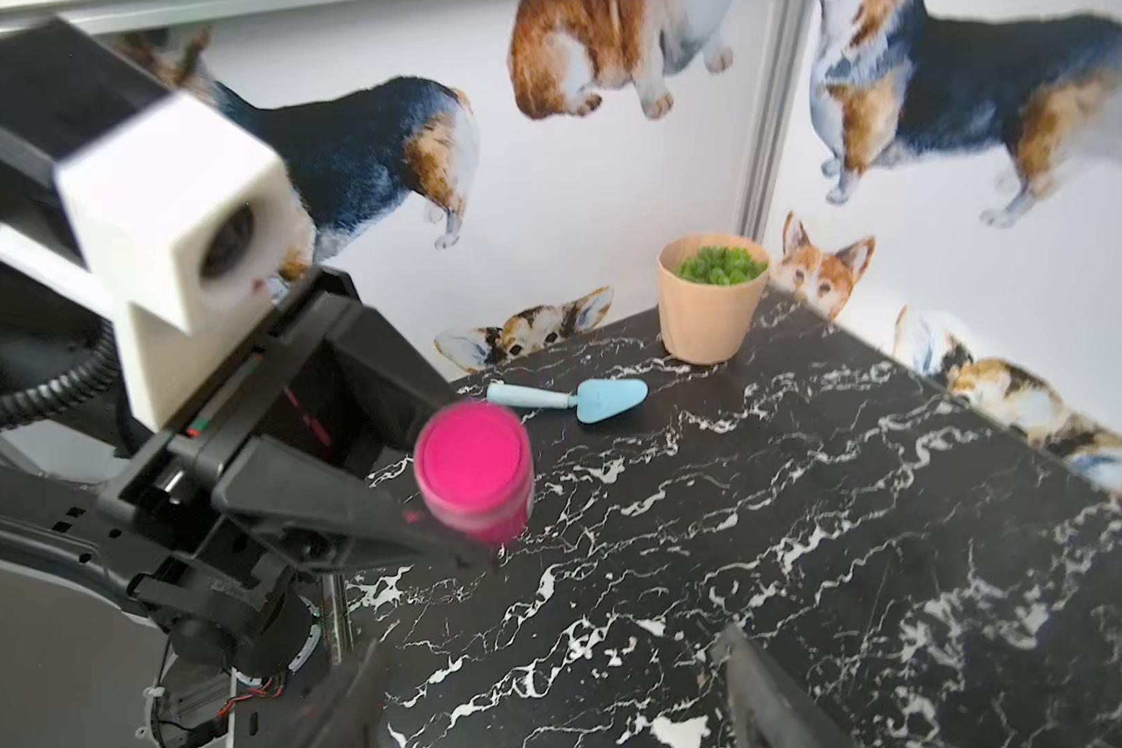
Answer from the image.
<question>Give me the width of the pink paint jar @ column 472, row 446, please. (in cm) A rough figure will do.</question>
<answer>3 centimeters</answer>
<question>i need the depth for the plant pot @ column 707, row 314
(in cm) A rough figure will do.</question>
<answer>55 centimeters</answer>
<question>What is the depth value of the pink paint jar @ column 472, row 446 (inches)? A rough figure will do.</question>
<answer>5 inches</answer>
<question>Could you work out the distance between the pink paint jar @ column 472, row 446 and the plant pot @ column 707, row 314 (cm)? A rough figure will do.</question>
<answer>49 centimeters</answer>
